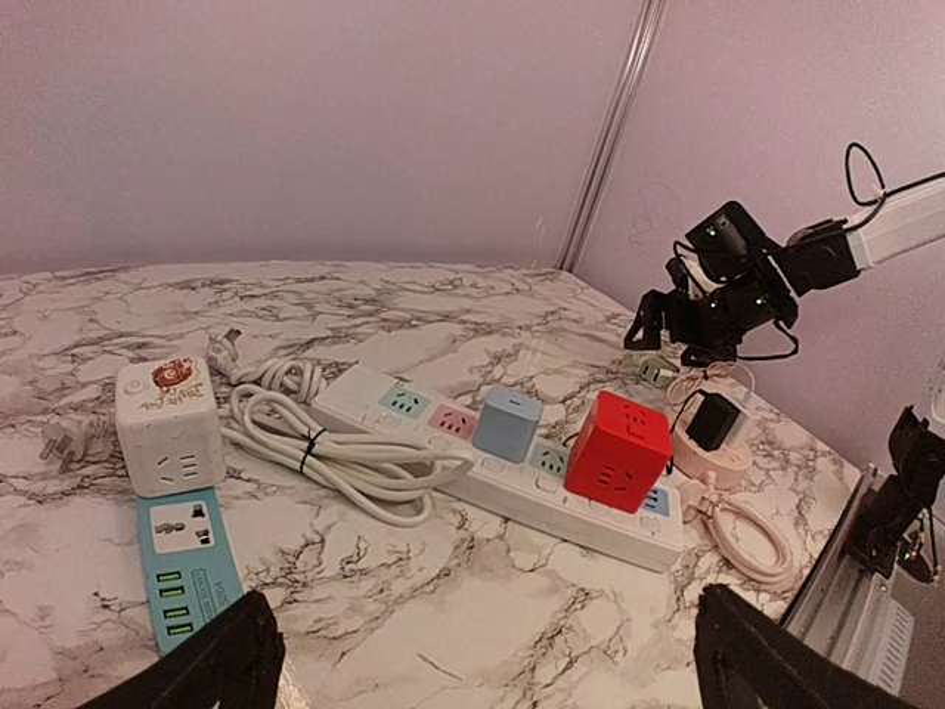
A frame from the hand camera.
Q1. To turn away from the red cube adapter, should the wrist camera pan right or left?
A1. left

Q2. If the wrist rolled 180 degrees so the camera is upside down, would the white power strip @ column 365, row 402 show up to the right or left of the red cube adapter?
A2. right

Q3. In a mirrored copy of this image, which would be further left, the light blue plug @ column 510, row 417 or the white power strip?
A3. the light blue plug

